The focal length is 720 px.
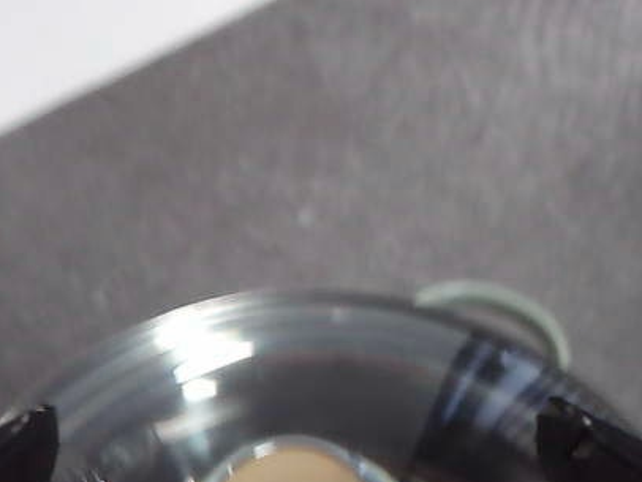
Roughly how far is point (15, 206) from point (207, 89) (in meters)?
0.202

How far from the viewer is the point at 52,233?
52.3 centimetres

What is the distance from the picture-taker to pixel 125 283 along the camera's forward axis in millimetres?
483

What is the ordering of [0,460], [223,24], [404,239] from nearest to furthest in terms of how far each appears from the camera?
[0,460] < [404,239] < [223,24]

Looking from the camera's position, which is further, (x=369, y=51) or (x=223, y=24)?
(x=223, y=24)

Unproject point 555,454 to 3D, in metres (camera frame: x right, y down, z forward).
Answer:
(0.041, 0.038, 0.127)

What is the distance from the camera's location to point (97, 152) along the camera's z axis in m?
0.591

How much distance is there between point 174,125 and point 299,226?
17.0 centimetres

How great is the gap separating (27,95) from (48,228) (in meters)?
0.169

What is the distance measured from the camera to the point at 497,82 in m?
0.638

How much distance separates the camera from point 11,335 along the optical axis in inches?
17.91

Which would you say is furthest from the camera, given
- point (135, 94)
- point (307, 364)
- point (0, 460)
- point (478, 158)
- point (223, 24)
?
point (223, 24)

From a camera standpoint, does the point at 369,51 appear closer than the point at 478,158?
No

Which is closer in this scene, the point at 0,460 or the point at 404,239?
the point at 0,460

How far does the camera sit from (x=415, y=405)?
27.8 centimetres

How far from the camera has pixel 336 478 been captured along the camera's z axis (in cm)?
17.4

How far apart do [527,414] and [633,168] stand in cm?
34.8

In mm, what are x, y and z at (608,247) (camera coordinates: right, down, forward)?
(194, 5, 493)

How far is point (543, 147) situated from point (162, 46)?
0.376 metres

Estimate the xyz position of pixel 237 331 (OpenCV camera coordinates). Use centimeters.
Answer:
(-3.3, 3.6, 28.2)

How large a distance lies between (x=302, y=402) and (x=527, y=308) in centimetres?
10.1

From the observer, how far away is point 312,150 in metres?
0.581

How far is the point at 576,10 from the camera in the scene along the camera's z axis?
28.39 inches
